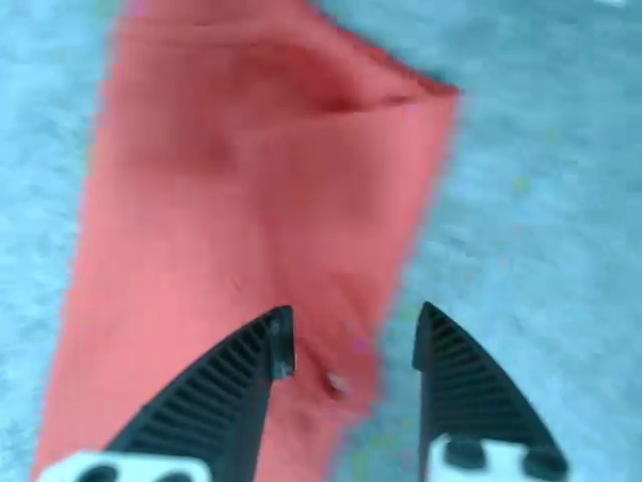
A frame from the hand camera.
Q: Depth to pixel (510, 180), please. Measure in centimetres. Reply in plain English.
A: The distance from the camera to pixel (510, 180) is 18.1cm.
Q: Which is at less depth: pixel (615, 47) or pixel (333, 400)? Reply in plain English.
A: From the camera's viewpoint, the closer of pixel (615, 47) and pixel (333, 400) is pixel (615, 47).
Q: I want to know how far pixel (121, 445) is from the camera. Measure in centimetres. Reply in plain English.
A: Pixel (121, 445) has a depth from the camera of 7.9cm.
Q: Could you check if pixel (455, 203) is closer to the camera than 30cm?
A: Yep
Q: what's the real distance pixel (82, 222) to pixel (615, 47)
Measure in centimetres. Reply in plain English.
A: A straight line from pixel (82, 222) to pixel (615, 47) would be 22.7cm long.
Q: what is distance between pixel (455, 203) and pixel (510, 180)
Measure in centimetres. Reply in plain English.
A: A straight line from pixel (455, 203) to pixel (510, 180) would be 2.2cm long.
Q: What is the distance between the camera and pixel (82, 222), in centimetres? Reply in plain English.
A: From the viewpoint of this photo, pixel (82, 222) is 20.2cm away.
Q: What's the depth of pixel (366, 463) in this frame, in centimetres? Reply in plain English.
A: From the lens, pixel (366, 463) is about 21.0cm away.
